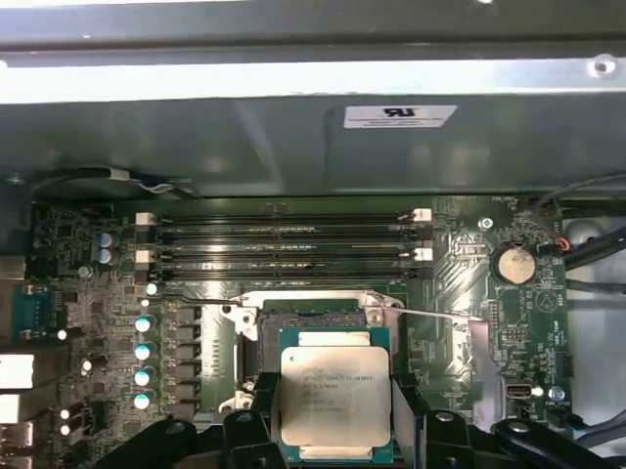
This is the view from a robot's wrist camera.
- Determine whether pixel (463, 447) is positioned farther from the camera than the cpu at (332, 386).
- No.
